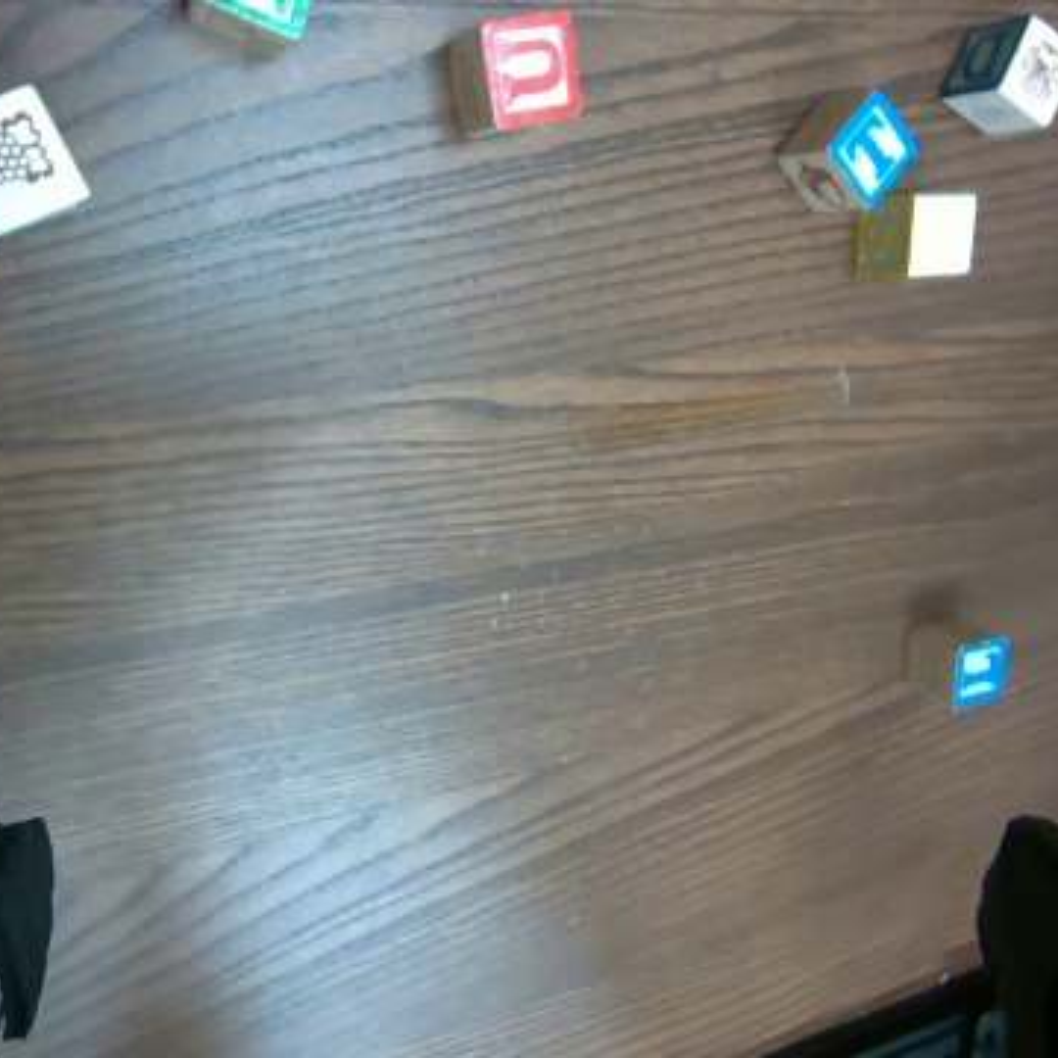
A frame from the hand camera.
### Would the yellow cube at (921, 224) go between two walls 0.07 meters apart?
yes

